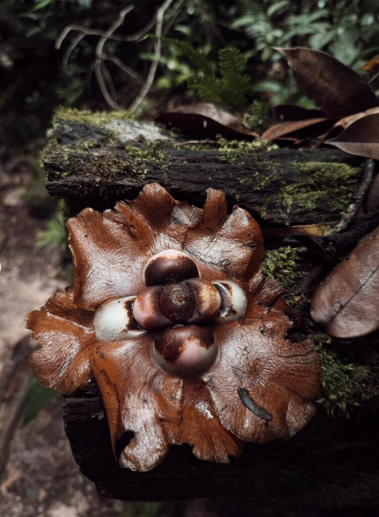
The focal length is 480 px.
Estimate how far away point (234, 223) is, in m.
0.230
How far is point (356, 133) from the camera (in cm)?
25.6
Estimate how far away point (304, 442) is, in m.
0.239
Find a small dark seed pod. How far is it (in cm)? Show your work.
Position in the image: (184, 350)
Edges: (151, 353), (218, 347)
Apparent size = sqrt((218 - 151)**2 + (353 - 347)**2) = 67 px
Actual size ~ 2.8 cm
Distance = focal length * actual size / apparent size = 480 * 2.8 / 67 = 20.1 cm
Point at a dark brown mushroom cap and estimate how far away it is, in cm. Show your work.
Position in the image: (131, 357)
Edges: (71, 218), (272, 437)
Apparent size = sqrt((272 - 71)**2 + (437 - 218)**2) = 297 px
Actual size ~ 13.1 cm
Distance = focal length * actual size / apparent size = 480 * 13.1 / 297 = 21.2 cm
